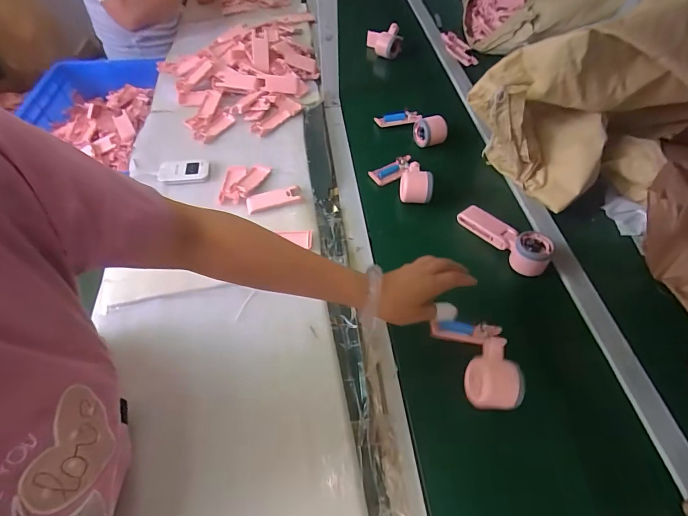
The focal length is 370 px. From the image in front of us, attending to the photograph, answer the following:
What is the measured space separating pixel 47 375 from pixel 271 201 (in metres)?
0.48

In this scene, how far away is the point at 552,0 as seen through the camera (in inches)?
34.16

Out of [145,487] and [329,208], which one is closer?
[145,487]

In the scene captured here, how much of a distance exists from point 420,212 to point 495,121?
208 millimetres

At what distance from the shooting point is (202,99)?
0.87 meters

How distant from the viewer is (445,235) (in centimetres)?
70.4

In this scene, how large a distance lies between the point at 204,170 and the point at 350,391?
1.693ft

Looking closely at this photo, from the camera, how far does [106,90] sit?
106.0 cm

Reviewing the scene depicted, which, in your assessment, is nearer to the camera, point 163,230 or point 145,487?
point 163,230

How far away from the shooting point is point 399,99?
1.21 m

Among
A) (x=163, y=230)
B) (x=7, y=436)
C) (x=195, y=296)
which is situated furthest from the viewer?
(x=195, y=296)

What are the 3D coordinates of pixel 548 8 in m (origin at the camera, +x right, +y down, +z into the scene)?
(0.497, -0.608, 0.881)

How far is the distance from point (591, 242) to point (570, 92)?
28.2 cm

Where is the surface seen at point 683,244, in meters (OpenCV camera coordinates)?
(0.492, -0.019, 0.528)

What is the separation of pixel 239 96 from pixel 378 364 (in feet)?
2.35

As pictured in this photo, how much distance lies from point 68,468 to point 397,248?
60.1 centimetres

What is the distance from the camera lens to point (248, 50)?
921 mm

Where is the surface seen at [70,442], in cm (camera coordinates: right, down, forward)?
(-19.1, 12.8, 26.1)

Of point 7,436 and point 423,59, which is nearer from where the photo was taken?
point 7,436

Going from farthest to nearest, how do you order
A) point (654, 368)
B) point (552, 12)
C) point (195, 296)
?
1. point (552, 12)
2. point (654, 368)
3. point (195, 296)

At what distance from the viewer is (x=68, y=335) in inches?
10.48

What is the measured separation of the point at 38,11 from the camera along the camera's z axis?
0.98 m

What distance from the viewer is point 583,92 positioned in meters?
0.59
